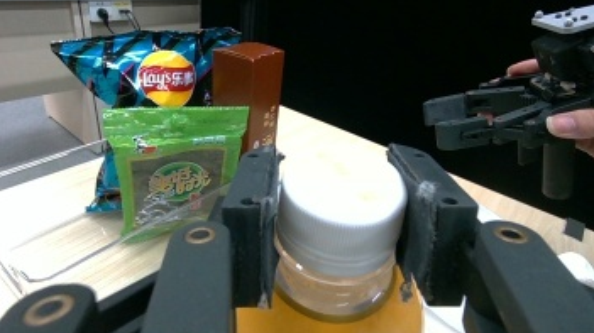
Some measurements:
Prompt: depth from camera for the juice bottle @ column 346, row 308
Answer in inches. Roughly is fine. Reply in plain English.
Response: Measured from the camera, the juice bottle @ column 346, row 308 is 3 in away.

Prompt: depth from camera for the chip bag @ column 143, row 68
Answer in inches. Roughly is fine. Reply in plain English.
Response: Measured from the camera, the chip bag @ column 143, row 68 is 13 in away.

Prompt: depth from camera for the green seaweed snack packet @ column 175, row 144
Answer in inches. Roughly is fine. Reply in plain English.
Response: Measured from the camera, the green seaweed snack packet @ column 175, row 144 is 12 in away.

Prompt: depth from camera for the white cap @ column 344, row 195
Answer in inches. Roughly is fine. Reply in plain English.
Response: Measured from the camera, the white cap @ column 344, row 195 is 3 in away.

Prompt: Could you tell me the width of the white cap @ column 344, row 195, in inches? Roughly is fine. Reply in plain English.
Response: Edge to edge, the white cap @ column 344, row 195 spans 1 in.

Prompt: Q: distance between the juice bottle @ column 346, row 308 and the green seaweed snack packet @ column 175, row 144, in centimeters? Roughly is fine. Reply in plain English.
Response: The vector from the juice bottle @ column 346, row 308 to the green seaweed snack packet @ column 175, row 144 has a length of 26 cm.

